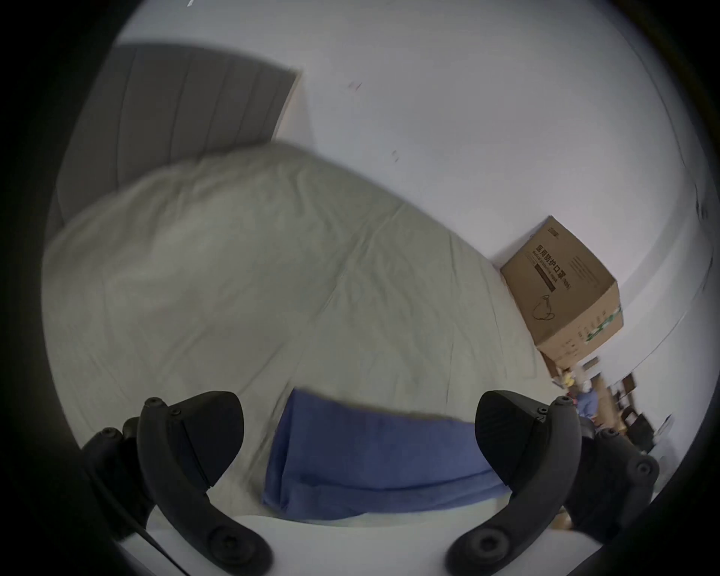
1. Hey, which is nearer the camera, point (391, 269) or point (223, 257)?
point (223, 257)
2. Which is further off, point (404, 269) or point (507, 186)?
point (507, 186)
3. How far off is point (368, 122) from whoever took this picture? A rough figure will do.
approximately 78 cm
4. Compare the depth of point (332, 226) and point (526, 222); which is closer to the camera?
point (332, 226)
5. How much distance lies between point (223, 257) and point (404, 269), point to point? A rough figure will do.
approximately 39 cm
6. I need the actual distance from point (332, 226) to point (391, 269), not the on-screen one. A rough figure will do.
approximately 17 cm
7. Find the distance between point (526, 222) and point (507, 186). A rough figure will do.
approximately 27 cm
